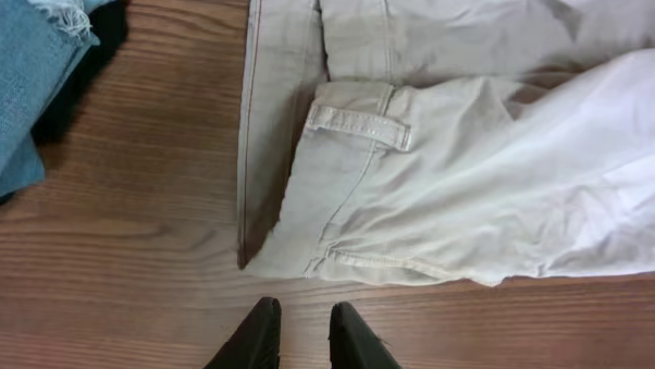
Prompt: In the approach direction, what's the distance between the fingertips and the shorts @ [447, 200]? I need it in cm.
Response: 15.0 cm

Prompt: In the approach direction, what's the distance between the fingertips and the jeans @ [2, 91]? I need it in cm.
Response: 10.2 cm

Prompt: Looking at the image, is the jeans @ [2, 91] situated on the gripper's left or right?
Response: left

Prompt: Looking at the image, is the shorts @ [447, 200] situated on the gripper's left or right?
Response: right

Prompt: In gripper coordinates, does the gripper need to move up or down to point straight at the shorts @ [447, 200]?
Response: down

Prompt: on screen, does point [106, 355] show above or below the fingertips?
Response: below

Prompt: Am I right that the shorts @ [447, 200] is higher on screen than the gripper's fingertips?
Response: yes

